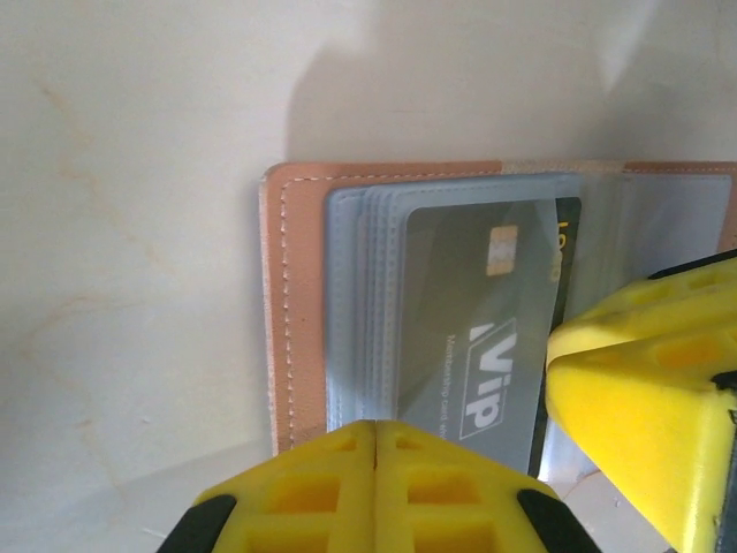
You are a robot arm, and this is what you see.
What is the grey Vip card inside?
Wallet
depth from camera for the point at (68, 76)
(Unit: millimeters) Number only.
67
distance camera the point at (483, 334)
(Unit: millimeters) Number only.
103
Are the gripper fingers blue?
No, the gripper fingers are yellow and black.
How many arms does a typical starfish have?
Five arms
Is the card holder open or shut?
Open
